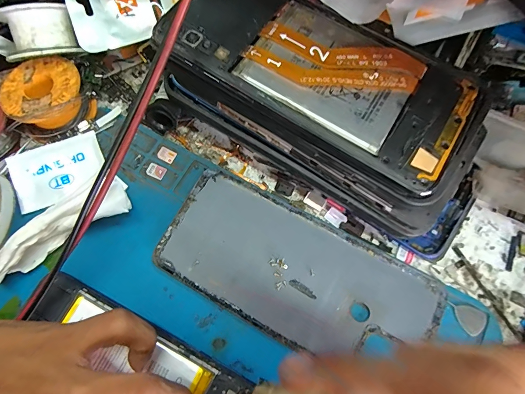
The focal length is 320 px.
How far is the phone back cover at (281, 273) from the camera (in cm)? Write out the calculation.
Opposite edges: (178, 210), (431, 336)
Physical size ≈ 16.6 cm
Size in pixels = √((431 − 178)² + (336 − 210)²) = 283 px
Distance from the camera = focal length × physical size ÷ size in pixels = 320 × 16.6 ÷ 283 = 18.8 cm
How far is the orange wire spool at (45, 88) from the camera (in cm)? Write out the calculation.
Opposite edges: (0, 96), (82, 96)
Physical size ≈ 5.8 cm
Size in pixels = 82 − 0 = 82 px
Distance from the camera = focal length × physical size ÷ size in pixels = 320 × 5.8 ÷ 82 = 22.6 cm
